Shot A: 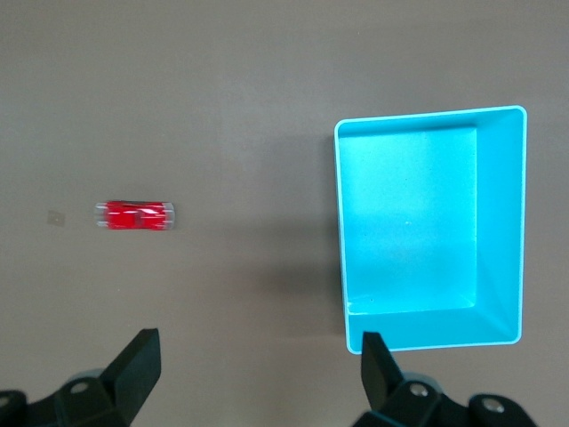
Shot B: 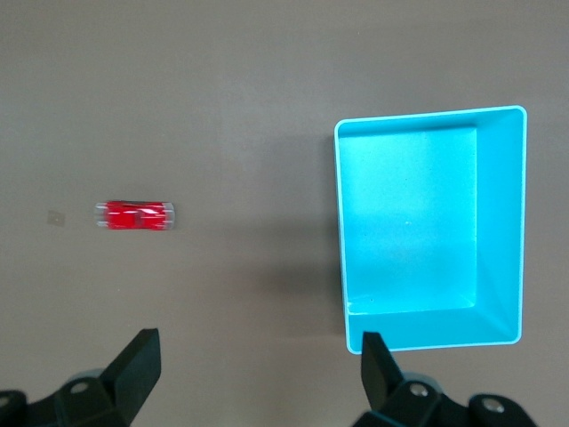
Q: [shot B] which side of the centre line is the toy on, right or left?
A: left
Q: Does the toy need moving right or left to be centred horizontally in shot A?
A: right
